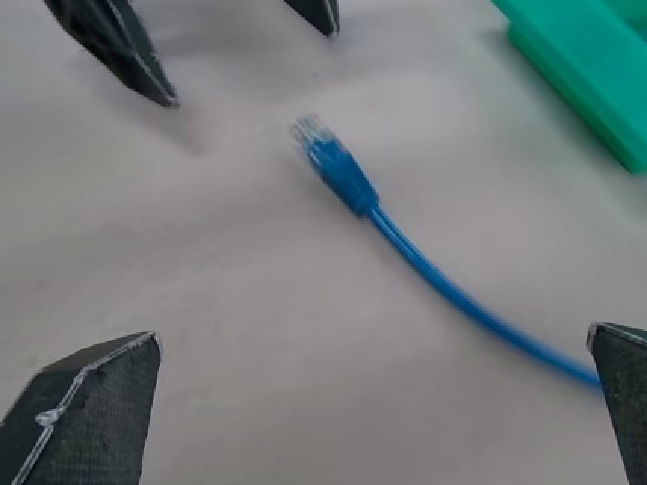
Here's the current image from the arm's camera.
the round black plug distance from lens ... Can't see any round black plug.
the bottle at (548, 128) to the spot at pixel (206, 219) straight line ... Not in view.
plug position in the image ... (328, 156)
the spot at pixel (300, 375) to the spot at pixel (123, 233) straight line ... 7 centimetres.
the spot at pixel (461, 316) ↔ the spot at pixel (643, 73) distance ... 12 centimetres.
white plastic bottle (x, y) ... Not in the image.
